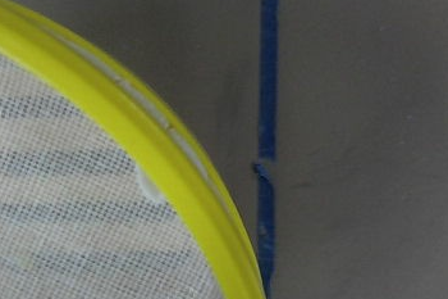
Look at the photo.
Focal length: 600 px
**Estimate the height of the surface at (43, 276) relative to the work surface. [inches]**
Around 6.6 inches.

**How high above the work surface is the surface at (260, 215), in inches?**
Around 0.0 inches.

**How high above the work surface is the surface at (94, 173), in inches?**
Around 7.0 inches.

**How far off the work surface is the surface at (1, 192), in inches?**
Around 6.8 inches.

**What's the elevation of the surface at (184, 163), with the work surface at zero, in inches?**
Around 8.6 inches.

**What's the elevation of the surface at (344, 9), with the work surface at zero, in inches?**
Around 0.0 inches.

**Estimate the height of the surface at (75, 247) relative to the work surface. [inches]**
Around 6.7 inches.

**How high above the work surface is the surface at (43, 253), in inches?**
Around 6.7 inches.

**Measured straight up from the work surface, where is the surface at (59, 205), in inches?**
Around 6.8 inches.

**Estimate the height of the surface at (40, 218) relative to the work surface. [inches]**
Around 6.8 inches.

